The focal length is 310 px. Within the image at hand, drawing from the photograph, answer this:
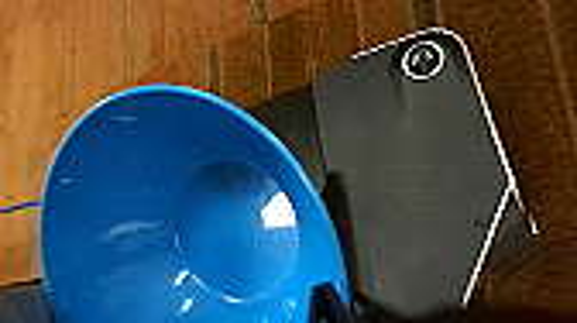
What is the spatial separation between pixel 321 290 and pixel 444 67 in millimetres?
408

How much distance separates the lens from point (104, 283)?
17.4 centimetres

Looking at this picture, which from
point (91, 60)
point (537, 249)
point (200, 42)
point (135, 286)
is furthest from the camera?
point (91, 60)

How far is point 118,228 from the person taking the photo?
17.8 centimetres

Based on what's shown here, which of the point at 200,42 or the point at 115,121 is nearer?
the point at 115,121

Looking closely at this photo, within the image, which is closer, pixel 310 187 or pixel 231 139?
pixel 310 187

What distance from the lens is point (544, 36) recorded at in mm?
614

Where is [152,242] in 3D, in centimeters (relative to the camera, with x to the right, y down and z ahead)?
(-8.1, 4.9, 18.6)

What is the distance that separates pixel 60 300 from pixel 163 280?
0.165 feet

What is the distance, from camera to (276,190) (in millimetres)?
174

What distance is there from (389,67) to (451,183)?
0.618ft

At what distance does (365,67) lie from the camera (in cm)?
48.2

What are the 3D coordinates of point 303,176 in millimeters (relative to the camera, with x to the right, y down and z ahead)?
(7, 7, 137)

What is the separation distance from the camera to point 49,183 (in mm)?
158

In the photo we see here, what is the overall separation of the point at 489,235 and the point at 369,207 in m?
0.14

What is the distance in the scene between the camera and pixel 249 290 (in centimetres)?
18.3

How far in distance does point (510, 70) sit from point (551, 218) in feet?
0.99

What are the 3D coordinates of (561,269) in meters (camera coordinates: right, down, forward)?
(0.500, 0.198, 0.565)

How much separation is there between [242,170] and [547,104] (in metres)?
0.69

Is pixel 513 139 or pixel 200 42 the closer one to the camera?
pixel 513 139

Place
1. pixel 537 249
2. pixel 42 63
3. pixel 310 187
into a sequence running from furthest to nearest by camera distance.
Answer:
pixel 42 63 → pixel 537 249 → pixel 310 187

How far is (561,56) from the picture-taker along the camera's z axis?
0.60 m

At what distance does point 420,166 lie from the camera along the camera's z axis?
16.41 inches
